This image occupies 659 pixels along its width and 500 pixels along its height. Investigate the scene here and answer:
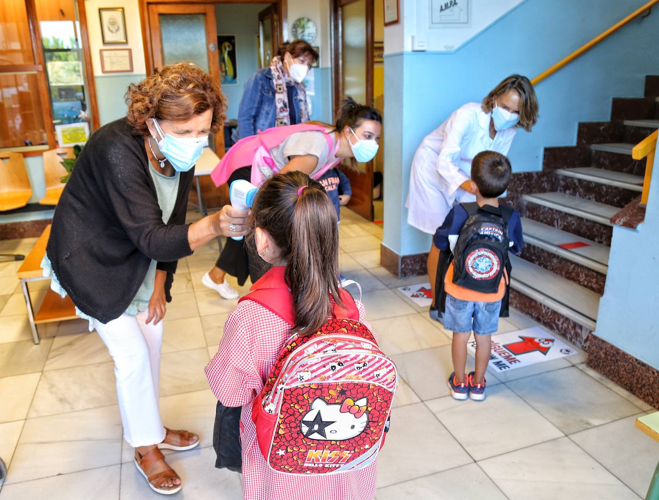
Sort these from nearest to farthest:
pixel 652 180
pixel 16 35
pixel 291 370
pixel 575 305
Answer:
pixel 291 370 < pixel 652 180 < pixel 575 305 < pixel 16 35

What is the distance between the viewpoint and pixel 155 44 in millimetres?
5230

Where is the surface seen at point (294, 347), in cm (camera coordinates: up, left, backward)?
(-20, 7, -110)

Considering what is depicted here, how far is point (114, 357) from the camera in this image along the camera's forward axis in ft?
5.66

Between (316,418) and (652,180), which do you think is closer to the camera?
(316,418)

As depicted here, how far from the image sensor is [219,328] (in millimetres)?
3156

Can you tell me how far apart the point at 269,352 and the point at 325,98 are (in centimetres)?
495

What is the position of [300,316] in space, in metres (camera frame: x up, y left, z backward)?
(-0.14, 0.06, -1.13)

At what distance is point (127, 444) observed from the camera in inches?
85.9

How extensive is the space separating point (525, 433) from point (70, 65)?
5.00 metres

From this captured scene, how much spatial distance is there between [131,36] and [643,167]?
457 cm

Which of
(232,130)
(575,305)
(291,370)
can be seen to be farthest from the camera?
(232,130)

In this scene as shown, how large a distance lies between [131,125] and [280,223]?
0.65m

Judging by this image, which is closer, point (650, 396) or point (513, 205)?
point (650, 396)

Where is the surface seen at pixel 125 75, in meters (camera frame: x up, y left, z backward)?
(1.72, 2.00, -5.25)

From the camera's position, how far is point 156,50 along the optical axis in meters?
5.25

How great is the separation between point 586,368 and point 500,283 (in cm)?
80

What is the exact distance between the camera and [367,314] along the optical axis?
127 inches

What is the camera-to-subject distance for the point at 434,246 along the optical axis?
8.21 ft

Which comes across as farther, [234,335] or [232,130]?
[232,130]

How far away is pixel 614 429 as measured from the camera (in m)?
2.19

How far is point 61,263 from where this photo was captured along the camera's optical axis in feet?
5.13

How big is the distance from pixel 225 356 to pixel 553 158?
330cm
